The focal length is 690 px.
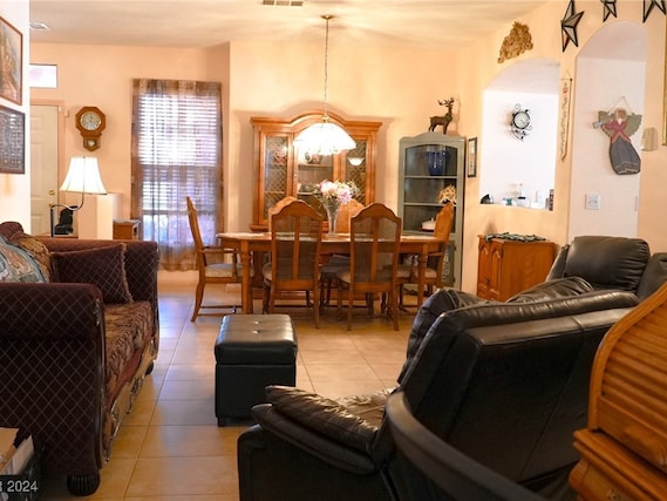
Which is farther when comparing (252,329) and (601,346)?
(252,329)

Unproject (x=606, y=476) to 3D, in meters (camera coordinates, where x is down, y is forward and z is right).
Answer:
(0.41, 1.24, 0.49)

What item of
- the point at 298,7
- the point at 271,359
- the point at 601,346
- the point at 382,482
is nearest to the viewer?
the point at 601,346

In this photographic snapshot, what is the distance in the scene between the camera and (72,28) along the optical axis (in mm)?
7167

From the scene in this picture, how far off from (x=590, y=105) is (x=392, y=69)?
313 cm

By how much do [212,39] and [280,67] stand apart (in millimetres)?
799

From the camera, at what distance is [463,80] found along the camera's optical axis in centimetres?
782

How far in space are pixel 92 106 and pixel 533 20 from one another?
4.88 metres

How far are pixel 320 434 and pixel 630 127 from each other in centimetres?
438

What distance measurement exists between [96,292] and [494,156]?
543 centimetres

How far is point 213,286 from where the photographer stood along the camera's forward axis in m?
8.07

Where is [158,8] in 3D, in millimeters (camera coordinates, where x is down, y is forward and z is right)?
(-2181, 6301, -1577)

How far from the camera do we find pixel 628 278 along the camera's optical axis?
390 centimetres

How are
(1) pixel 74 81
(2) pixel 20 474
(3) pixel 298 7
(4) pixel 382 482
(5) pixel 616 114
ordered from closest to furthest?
1. (4) pixel 382 482
2. (2) pixel 20 474
3. (5) pixel 616 114
4. (3) pixel 298 7
5. (1) pixel 74 81

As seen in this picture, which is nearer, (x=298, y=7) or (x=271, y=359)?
(x=271, y=359)

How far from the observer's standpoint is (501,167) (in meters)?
7.23

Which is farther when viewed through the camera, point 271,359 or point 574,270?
point 574,270

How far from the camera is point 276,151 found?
766cm

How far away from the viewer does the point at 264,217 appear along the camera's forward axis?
769 cm

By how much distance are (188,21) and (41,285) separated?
16.1ft

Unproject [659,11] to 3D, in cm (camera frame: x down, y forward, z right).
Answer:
(-145, 418, 198)

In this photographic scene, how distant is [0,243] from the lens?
3.45m

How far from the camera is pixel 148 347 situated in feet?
13.4
